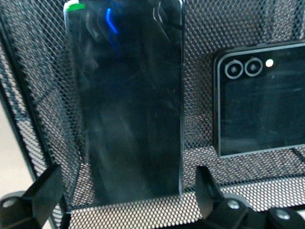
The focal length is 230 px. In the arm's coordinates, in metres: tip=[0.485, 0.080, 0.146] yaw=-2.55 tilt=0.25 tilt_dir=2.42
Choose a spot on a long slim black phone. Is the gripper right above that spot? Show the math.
Long slim black phone: pixel (124, 96)
Spot straight below the gripper: (130, 152)
Offset right in the image ≈ -0.002 m
Offset up in the image ≈ 0.049 m
Image right, in the arm's axes = (cos(yaw), sin(yaw)) = (cos(-2.55), sin(-2.55)) = (-0.830, -0.558)
Image up, in the arm's axes = (-sin(yaw), cos(yaw)) = (0.558, -0.830)
Move = offset right × image right + offset up × image up = -0.002 × (-0.830, -0.558) + 0.049 × (0.558, -0.830) = (0.029, -0.040) m
New position = tip + move = (0.485, 0.080) + (0.029, -0.040) = (0.514, 0.040) m
Distance to move = √(0.029² + (-0.040)²) = 0.049 m
Lined up (within 0.02 m)? 0.049 ≥ 0.02, so no
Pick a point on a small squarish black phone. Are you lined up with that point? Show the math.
Small squarish black phone: pixel (265, 101)
Spot straight below the gripper: (130, 152)
Offset right in the image ≈ 0.098 m
Offset up in the image ≈ 0.047 m
Image right, in the arm's axes = (cos(yaw), sin(yaw)) = (cos(-2.55), sin(-2.55)) = (-0.830, -0.558)
Image up, in the arm's axes = (-sin(yaw), cos(yaw)) = (0.558, -0.830)
Move = offset right × image right + offset up × image up = 0.098 × (-0.830, -0.558) + 0.047 × (0.558, -0.830) = (-0.055, -0.094) m
New position = tip + move = (0.485, 0.080) + (-0.055, -0.094) = (0.430, -0.014) m
Distance to move = √((-0.055)² + (-0.094)²) = 0.109 m
Lined up (within 0.02 m)? 0.109 ≥ 0.02, so no
